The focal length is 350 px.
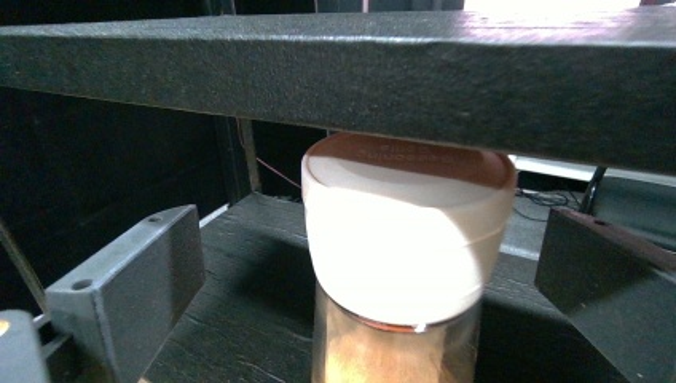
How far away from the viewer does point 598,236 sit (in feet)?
0.248

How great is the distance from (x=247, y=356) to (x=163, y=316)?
1.147ft

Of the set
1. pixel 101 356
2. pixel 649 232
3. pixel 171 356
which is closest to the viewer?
pixel 101 356

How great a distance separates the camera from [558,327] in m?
0.406

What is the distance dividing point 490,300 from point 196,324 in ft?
1.220

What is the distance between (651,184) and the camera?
3.183ft

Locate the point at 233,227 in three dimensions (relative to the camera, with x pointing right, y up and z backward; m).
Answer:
(-0.182, -0.064, -0.608)

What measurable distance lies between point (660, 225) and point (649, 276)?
3.371ft

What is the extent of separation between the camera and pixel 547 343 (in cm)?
38.8

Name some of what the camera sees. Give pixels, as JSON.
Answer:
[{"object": "jar", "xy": [402, 264]}, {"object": "top shelf", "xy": [335, 66]}, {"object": "chunky white lid", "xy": [407, 240]}]

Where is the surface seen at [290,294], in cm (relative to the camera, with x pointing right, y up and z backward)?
(-6.2, -13.9, -46.5)

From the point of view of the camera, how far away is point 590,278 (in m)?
0.078

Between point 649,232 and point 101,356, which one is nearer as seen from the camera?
point 101,356

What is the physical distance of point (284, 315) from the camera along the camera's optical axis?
43.5 cm

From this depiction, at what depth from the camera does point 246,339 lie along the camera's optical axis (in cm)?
40.5

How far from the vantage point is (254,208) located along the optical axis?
0.660 m

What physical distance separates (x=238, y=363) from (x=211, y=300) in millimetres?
109

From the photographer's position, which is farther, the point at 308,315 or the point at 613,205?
the point at 613,205
